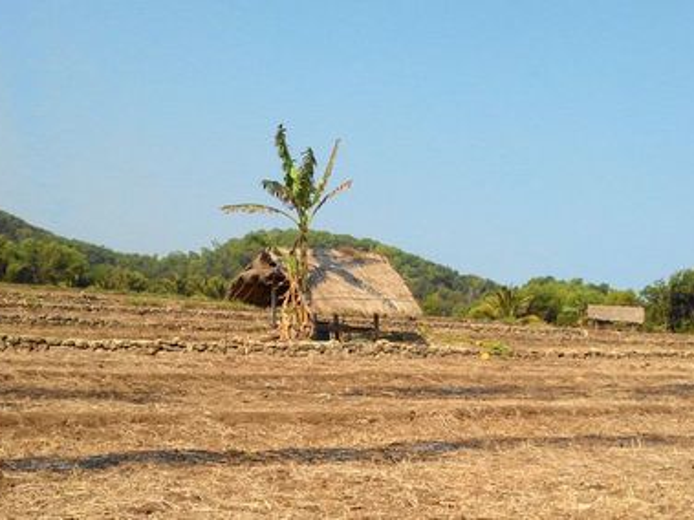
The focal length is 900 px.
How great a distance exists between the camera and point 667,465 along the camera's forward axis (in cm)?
907

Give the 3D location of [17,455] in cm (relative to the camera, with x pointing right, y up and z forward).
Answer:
(-286, -170, 807)

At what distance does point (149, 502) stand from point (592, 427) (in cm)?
649

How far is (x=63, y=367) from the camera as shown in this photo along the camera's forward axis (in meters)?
14.1

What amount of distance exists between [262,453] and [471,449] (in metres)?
2.25

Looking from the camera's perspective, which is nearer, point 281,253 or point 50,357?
point 50,357

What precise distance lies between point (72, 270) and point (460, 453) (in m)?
54.4

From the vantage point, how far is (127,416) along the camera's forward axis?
32.6 feet

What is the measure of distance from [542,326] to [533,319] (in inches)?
187

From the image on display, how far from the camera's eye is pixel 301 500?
7.00 metres

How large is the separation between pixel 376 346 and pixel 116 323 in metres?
7.27

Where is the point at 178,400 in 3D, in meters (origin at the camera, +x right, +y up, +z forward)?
(-2.14, -1.79, 11.69)

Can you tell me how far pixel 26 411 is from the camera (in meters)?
9.93

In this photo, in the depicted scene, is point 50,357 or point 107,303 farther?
point 107,303

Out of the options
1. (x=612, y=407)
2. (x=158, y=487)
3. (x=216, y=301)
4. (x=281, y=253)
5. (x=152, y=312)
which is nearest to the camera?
(x=158, y=487)

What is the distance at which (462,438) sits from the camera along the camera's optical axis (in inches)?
398

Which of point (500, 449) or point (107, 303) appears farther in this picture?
point (107, 303)

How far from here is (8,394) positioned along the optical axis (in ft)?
36.7

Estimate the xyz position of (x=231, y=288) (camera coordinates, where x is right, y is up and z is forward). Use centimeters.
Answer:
(-321, -80, 2560)

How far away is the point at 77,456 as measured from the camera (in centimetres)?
813

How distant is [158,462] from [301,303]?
1349cm

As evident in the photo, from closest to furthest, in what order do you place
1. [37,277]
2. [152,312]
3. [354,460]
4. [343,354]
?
[354,460], [343,354], [152,312], [37,277]

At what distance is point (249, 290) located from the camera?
82.9 feet
